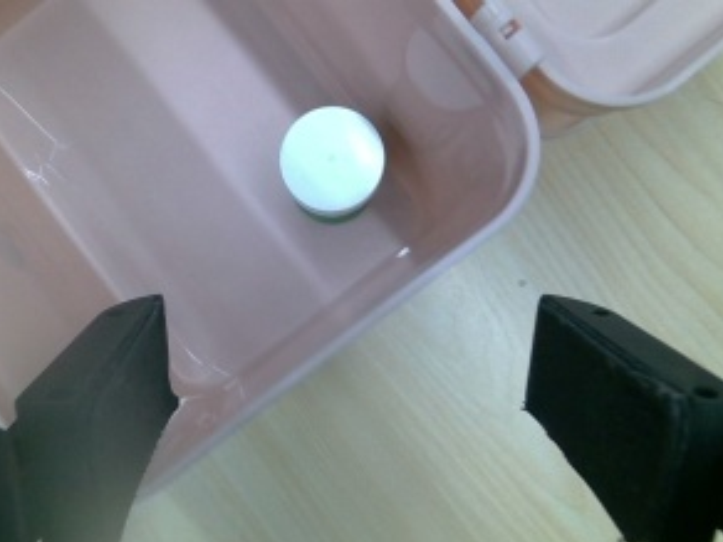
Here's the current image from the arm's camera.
Prompt: Which is the closer of the two, the box or the white cap?
A: the white cap
B: the box
Response: A: the white cap

Prompt: Does the white cap surpass 3 inches in width?
A: No
B: Yes
Response: A: No

Prompt: How long would a straight line from the box at [87, 159] to the white cap at [333, 159] be in inches? Roughly is fine.
Response: 5 inches.

